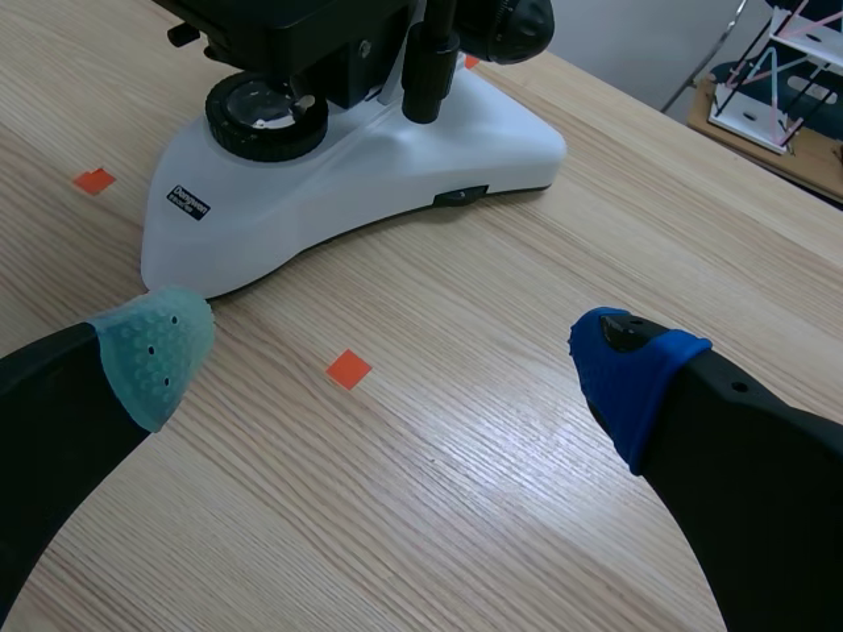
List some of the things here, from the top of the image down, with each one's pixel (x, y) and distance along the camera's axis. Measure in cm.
- white microscope: [337, 117], 30.1 cm
- white rack: [765, 125], 104.6 cm
- orange tape square: [92, 182], 33.6 cm
- orange tape square: [349, 369], 30.5 cm

